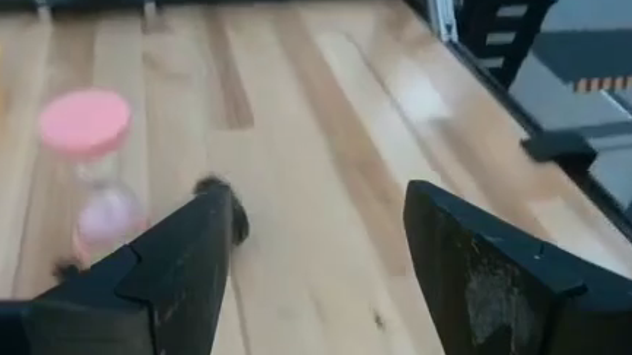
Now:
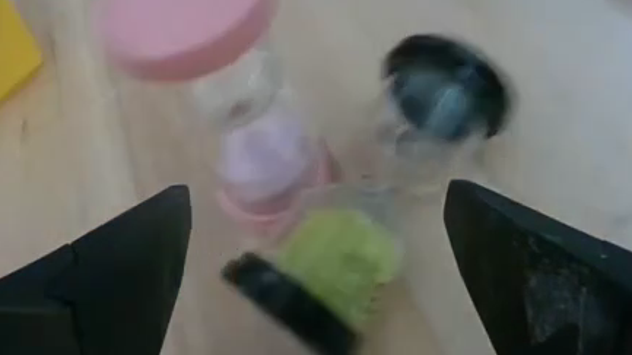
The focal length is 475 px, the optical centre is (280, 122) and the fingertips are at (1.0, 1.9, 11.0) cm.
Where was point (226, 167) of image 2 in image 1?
[84, 216]
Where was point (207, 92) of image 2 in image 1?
[83, 171]
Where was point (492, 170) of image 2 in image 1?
[233, 266]
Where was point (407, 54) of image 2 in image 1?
[207, 185]
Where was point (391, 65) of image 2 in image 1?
[199, 187]
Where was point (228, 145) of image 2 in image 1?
[90, 203]
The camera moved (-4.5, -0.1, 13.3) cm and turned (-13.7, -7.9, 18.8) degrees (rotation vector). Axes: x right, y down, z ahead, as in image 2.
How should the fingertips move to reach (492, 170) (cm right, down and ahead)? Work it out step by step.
In image 1: (233, 266)
Lens distortion: small
With the camera's turn undone = (233, 266) rotated by (13.7, 7.9, -18.8) degrees = (327, 147)
Parallax in x = 327 - 492 = -165 px
Pixels from centre = 327 - 280 = 47 px
Depth = (focal length × move right - pixels from centre × move ahead) / parallax = (475 × (-4.5) - 47 × 13.3) / (-165) = (-2137.5 - 625.1) / (-165) = -2762.6 / (-165) = 16.7 cm
Right of the camera = (x - centre x) × depth / focal length = (492 - 280) × 16.7 / 475 = 7.5 cm
Down from the camera = (y - centre y) × depth / focal length = (170 - 122) × 16.7 / 475 = 1.7 cm
From the fingertips = (right, down, depth) - fingertips = (7.5, 1.7, 16.7) - (1.0, 1.9, 11.0) = (6.5, -0.2, 5.7) cm
If I closed now, would that point be between the fingertips? no
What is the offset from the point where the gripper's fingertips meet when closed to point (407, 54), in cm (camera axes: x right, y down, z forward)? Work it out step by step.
In image 1: (207, 185)
Lens distortion: small
With the camera's turn undone = (207, 185) rotated by (13.7, 7.9, -18.8) degrees = (278, 82)
Parallax in x = 278 - 407 = -129 px
Pixels from centre = 278 - 280 = -2 px
Depth = (focal length × move right - pixels from centre × move ahead) / parallax = (475 × (-4.5) - (-2) × 13.3) / (-129) = (-2137.5 - (-26.6)) / (-129) = -2110.9 / (-129) = 16.4 cm
Right of the camera = (x - centre x) × depth / focal length = (407 - 280) × 16.4 / 475 = 4.4 cm
Down from the camera = (y - centre y) × depth / focal length = (54 - 122) × 16.4 / 475 = -2.3 cm
From the fingertips = (right, down, depth) - fingertips = (4.4, -2.3, 16.4) - (1.0, 1.9, 11.0) = (3.4, -4.2, 5.4) cm
If I closed now, would that point be between the fingertips? no
